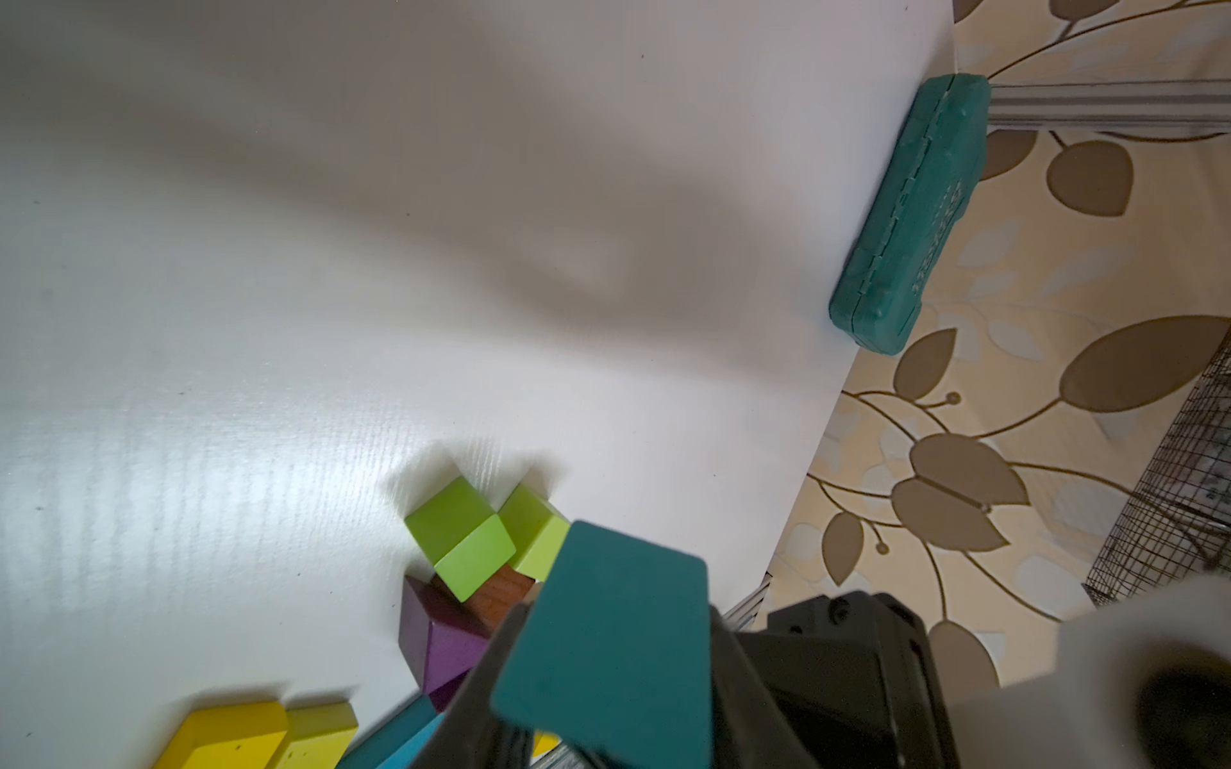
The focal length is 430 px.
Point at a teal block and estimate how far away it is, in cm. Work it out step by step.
Location: (566, 674)
Endpoints: (531, 613), (710, 679)
Span in the image = sqrt((710 - 531)**2 + (679 - 613)**2) = 191 px
Actual span ~ 3.1 cm
Depth = focal length * actual span / span in the image = 430 * 3.1 / 191 = 7.0 cm
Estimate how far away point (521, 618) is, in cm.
8.6
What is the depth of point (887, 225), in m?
0.428
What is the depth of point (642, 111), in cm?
19.5
